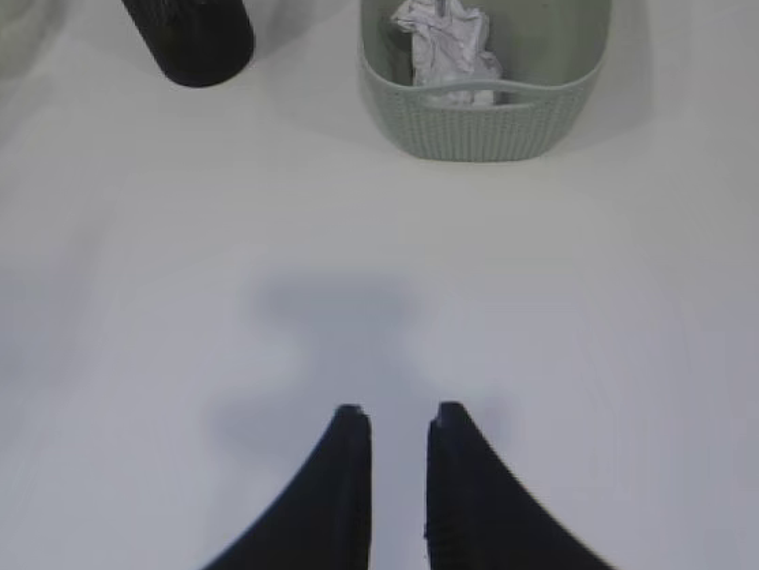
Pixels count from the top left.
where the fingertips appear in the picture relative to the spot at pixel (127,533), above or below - Above
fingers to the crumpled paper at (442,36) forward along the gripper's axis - 0.38 m
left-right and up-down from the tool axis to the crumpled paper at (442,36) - Right: 0.04 m, then up: 0.04 m
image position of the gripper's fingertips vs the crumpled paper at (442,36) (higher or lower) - Lower
